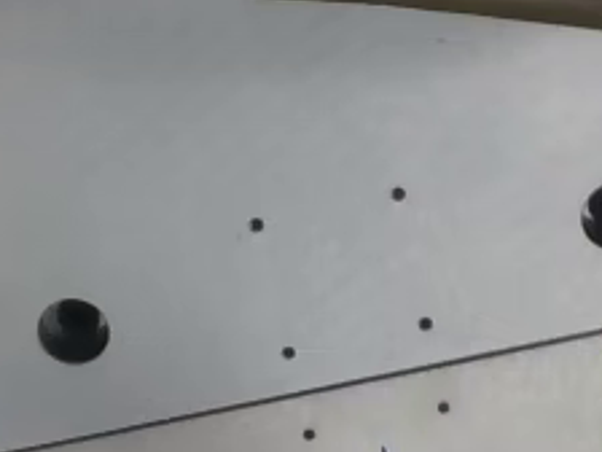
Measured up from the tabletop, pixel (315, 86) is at 0 millimetres.
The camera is 376 millimetres above the tabletop.
